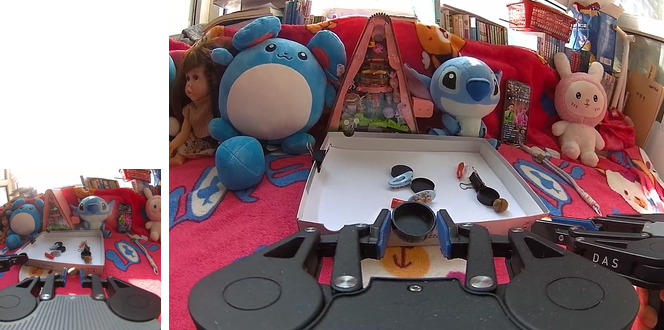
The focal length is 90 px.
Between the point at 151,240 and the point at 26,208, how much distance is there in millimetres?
637

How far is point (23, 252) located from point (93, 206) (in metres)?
0.326

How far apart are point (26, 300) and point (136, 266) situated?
0.900 ft

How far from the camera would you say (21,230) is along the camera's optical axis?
396 mm

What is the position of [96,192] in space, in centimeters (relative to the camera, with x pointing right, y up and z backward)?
(8.9, 30.2, -42.1)

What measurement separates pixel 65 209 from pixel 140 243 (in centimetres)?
37.0

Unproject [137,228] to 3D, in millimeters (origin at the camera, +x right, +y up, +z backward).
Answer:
(303, 111, -415)

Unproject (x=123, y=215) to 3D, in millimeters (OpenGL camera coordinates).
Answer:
(224, 171, -420)

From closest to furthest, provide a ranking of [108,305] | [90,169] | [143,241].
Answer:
[108,305] → [143,241] → [90,169]

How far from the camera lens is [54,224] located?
43.4 centimetres

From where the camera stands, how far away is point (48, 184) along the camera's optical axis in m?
0.588

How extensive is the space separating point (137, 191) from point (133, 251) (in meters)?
0.364

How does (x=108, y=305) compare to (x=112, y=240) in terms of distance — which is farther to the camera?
(x=112, y=240)

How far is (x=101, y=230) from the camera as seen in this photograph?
38.5 cm

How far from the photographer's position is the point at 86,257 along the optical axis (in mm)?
263

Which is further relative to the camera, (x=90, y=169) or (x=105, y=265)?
(x=90, y=169)

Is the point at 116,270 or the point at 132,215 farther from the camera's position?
the point at 132,215

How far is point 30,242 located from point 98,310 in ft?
1.287

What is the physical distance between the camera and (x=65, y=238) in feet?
1.365

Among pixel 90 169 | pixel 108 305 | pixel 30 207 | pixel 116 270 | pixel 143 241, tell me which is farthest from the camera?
pixel 90 169

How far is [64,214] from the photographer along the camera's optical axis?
387 mm

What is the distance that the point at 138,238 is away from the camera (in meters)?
0.361

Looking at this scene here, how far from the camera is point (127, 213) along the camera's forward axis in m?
0.410
